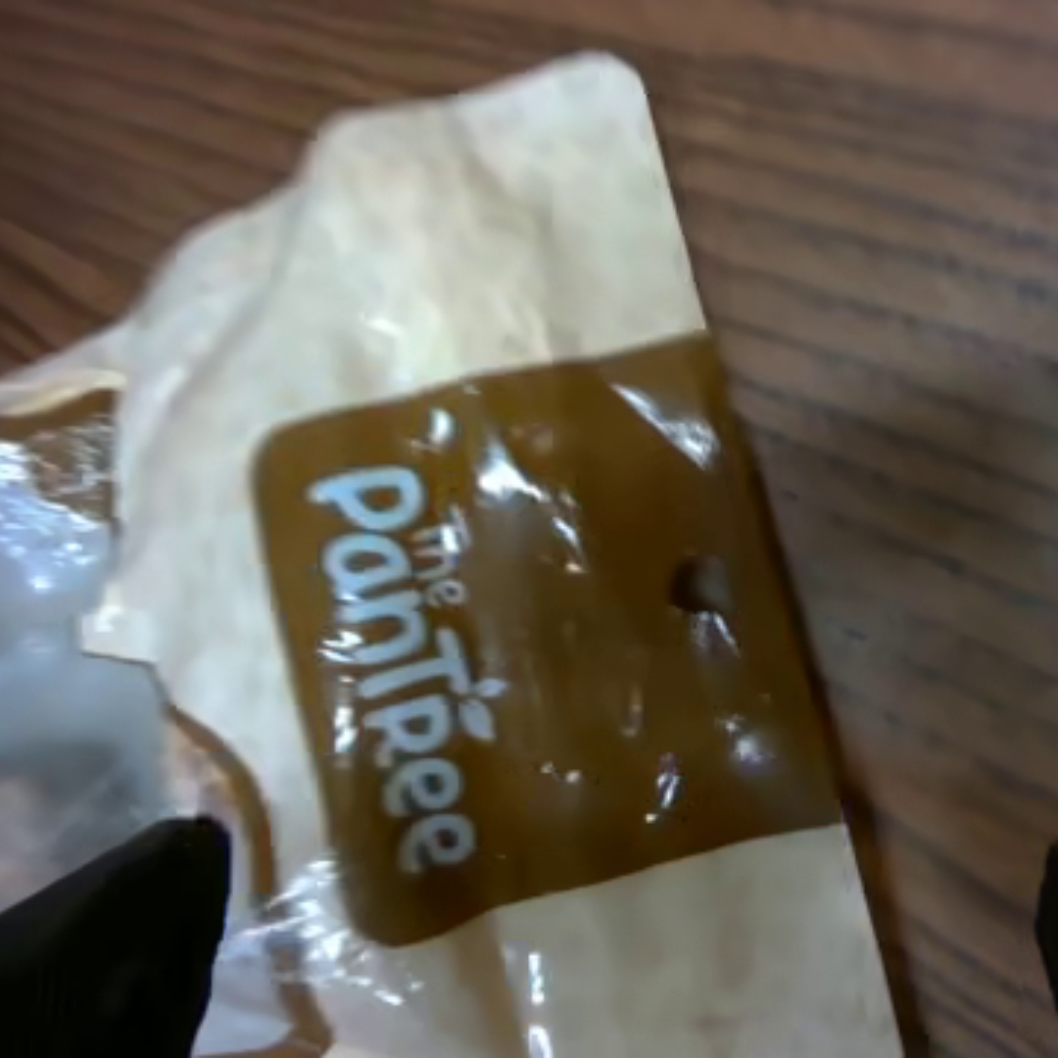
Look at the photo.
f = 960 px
**Tell me the width of the brown Pantree label in the real world.**
about 7.0 cm

**At what distance from the camera does the brown Pantree label appear?**
about 13.0 cm

